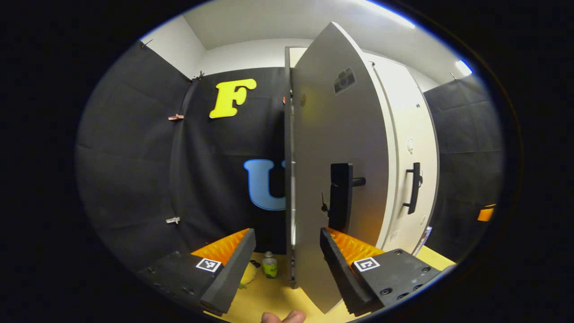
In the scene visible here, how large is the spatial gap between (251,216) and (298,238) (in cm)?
50.3

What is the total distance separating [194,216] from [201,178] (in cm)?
28.4

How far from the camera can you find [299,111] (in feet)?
1.100

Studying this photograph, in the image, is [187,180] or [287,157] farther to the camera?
[187,180]

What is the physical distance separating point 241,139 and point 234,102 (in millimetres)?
285

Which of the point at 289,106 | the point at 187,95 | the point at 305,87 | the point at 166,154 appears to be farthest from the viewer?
the point at 187,95

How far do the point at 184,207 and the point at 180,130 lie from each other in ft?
1.835

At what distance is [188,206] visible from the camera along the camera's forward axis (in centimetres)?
70.7

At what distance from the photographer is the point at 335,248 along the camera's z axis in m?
0.094

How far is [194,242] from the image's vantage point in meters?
0.683

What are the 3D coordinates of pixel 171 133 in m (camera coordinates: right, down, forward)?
(-0.715, -0.206, 0.666)

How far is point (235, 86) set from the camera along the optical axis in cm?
76.4

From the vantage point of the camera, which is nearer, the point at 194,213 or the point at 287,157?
the point at 287,157

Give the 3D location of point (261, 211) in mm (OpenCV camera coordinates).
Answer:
(-144, 318, 771)

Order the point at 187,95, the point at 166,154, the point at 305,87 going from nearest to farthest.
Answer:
the point at 305,87 < the point at 166,154 < the point at 187,95

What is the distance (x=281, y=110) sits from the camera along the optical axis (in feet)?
2.551

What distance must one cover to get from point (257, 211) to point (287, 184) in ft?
1.692

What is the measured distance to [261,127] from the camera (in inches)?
30.45

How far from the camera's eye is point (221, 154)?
2.485ft

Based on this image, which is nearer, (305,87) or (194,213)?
(305,87)

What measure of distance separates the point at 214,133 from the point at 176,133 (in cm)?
28.1

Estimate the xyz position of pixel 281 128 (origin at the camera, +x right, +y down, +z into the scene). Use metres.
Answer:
(-0.025, -0.221, 0.777)

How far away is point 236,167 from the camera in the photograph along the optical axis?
2.511ft
